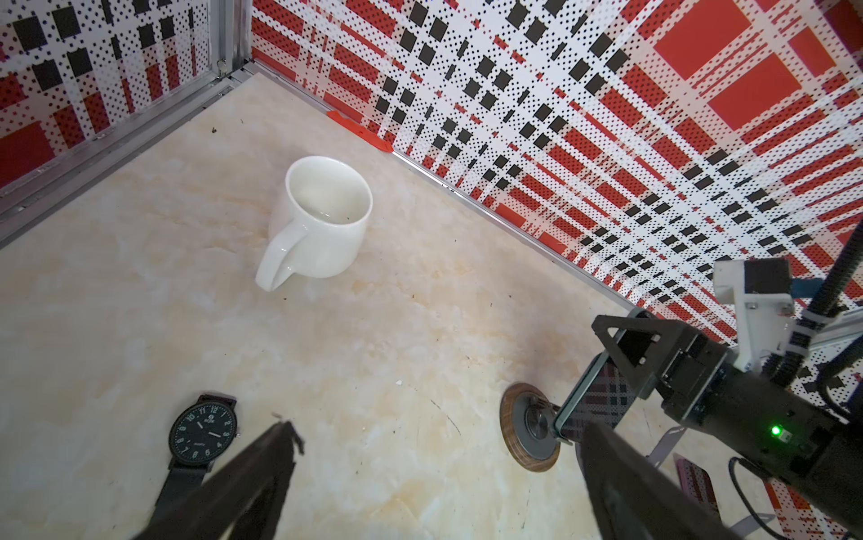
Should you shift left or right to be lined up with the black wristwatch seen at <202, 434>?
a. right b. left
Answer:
b
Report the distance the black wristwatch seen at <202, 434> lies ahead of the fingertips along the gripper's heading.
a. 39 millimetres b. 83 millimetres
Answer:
b
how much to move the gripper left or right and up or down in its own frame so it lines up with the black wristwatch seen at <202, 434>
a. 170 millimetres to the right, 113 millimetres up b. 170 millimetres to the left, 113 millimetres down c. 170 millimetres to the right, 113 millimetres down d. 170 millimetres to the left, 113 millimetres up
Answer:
b
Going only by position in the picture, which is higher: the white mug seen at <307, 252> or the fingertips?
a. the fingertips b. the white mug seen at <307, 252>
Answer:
b
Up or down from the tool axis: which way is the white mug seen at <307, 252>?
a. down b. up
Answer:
a
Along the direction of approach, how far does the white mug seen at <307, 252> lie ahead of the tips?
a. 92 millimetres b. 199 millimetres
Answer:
b
